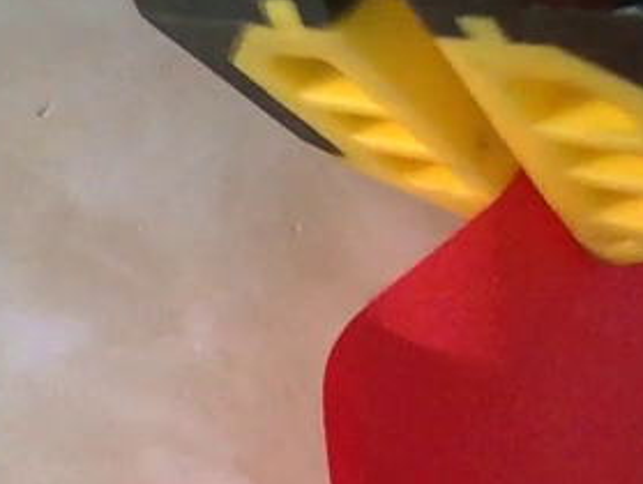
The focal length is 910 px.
Let me know the depth of the spot at pixel (579, 180).
9 centimetres.
Let me know the depth of the spot at pixel (171, 118).
14 centimetres.
Let me know the depth of the spot at pixel (261, 323).
13 centimetres.
Let me know the depth of the spot at pixel (215, 445).
13 centimetres.
Let me know the depth of the spot at pixel (100, 107).
14 centimetres.
